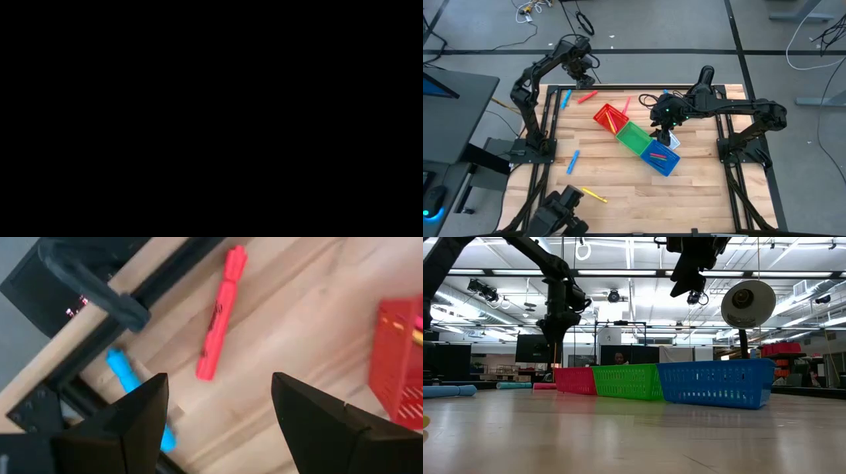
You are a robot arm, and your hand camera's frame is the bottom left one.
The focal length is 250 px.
**What forward advance puts the fingertips level with the black frame rail seen at (159, 286)? In inches, please.**
about 5 in

**What's the sideways correction so the jaws line up with the black frame rail seen at (159, 286)? In inches, please.**
2 in to the left

**how far do I still have to push forward to be even with the red marker seen at (221, 313)
In inches, please.**
about 5 in

**How much higher or lower than the tool line is the black frame rail seen at (159, 286), as seen by the wrist camera? In inches, please.**
1 in up

